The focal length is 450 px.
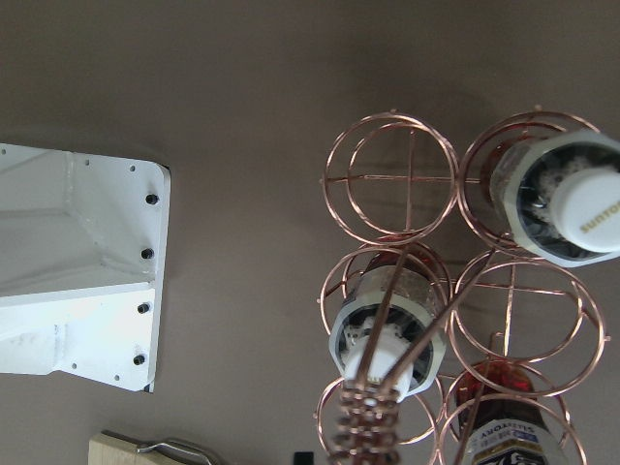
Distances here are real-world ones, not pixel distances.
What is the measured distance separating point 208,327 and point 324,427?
6.35 inches

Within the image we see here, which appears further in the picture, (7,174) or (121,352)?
(121,352)

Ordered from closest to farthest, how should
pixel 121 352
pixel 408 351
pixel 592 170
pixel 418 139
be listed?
pixel 592 170, pixel 408 351, pixel 418 139, pixel 121 352

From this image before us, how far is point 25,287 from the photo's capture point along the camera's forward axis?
39.9 centimetres

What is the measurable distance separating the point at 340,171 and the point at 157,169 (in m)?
0.197

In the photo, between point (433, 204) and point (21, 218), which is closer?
point (433, 204)

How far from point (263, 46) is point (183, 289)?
270mm

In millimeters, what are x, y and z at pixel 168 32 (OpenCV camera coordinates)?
(-150, -214, 475)

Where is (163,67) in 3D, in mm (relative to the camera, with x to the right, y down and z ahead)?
(-157, -179, 480)

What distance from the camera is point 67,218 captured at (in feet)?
1.632

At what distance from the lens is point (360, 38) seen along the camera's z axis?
42.4 cm

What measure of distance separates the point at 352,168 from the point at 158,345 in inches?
11.64

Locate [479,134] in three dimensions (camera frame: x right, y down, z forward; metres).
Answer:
(0.151, -0.091, 0.404)

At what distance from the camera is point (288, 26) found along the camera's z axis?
17.38 inches

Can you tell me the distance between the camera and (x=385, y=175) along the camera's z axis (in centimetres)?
42.8

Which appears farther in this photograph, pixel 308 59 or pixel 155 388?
pixel 155 388

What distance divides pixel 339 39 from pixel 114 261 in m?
0.333

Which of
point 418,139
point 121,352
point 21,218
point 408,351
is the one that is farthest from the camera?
point 121,352

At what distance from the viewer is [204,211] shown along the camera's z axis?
481 mm

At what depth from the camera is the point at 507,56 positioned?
0.393m

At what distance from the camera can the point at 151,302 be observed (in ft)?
1.630

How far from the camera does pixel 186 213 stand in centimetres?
48.7

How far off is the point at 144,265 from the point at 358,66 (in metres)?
0.305
